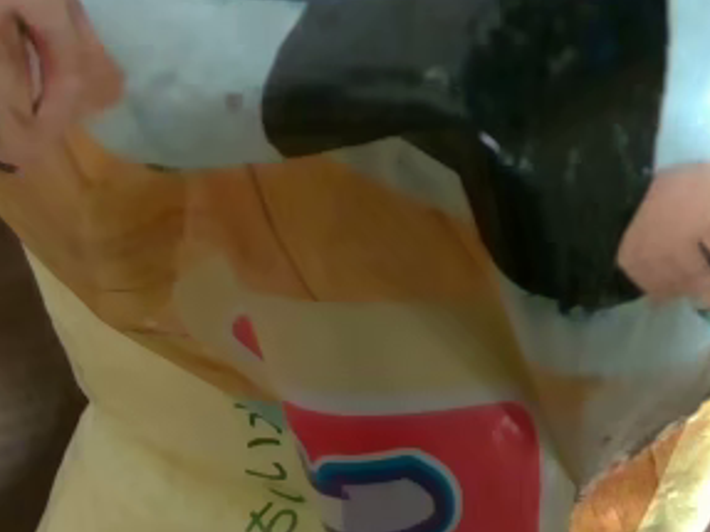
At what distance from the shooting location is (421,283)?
0.163 feet

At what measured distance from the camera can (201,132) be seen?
1.96 inches

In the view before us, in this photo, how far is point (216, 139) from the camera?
0.163 ft

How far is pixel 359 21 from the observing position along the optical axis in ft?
0.15

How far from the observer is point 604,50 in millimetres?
45

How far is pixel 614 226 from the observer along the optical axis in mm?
46

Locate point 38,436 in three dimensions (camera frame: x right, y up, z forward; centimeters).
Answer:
(-5.6, -3.0, 14.8)

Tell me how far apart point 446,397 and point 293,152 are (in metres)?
0.02

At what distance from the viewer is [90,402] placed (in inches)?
5.68

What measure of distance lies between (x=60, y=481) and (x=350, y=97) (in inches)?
4.75

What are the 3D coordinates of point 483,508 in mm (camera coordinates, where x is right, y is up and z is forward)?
(9, -17, 55)

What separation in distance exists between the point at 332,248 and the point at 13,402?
115 millimetres

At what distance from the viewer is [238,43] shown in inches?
1.90

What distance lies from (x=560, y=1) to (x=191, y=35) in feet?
0.07

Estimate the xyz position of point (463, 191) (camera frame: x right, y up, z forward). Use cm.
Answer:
(0.6, 0.4, 4.6)

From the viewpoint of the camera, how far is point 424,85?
45 millimetres

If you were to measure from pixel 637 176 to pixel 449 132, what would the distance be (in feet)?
0.04
